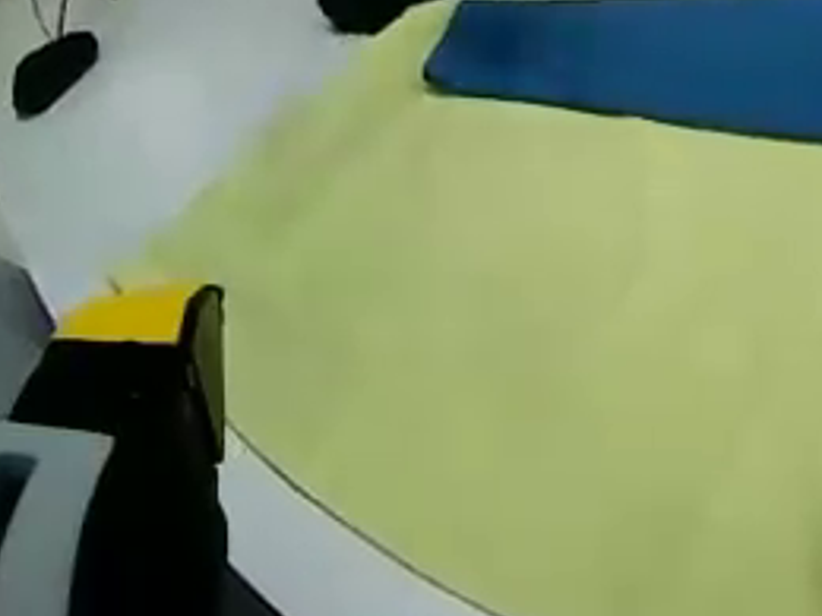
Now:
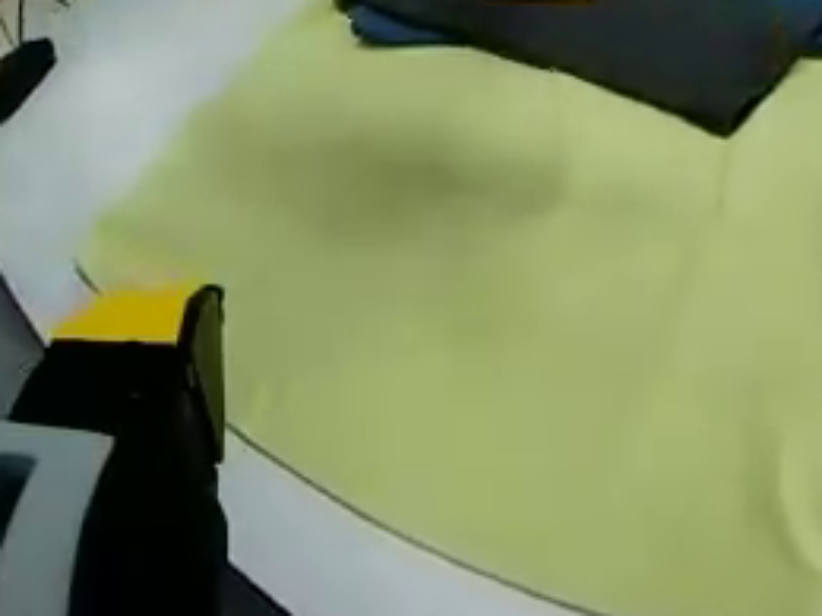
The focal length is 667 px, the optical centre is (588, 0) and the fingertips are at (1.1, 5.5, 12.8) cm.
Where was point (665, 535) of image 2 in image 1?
[719, 608]
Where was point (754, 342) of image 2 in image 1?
[817, 429]
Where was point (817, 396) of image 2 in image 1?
out of view
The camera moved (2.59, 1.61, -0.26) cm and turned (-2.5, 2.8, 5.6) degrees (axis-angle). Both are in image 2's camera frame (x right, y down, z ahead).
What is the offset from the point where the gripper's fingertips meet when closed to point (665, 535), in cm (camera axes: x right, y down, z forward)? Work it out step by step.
In image 1: (719, 608)
Lens distortion: too large to triangulate
Depth by eye ≈ 14.1 cm
Right of the camera ≈ 2.1 cm
Down from the camera ≈ 14.9 cm
From the fingertips = (right, down, depth) - fingertips = (2.1, 14.9, 14.1) - (1.1, 5.5, 12.8) = (1.0, 9.4, 1.3) cm
Between the fingers? no
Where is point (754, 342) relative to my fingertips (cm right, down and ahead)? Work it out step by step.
In image 1: (817, 429)
Lens distortion: too large to triangulate
Depth by eye ≈ 18.7 cm
Right of the camera ≈ 5.2 cm
Down from the camera ≈ 10.9 cm
From the fingertips = (right, down, depth) - fingertips = (5.2, 10.9, 18.7) - (1.1, 5.5, 12.8) = (4.1, 5.4, 5.9) cm
Between the fingers? no
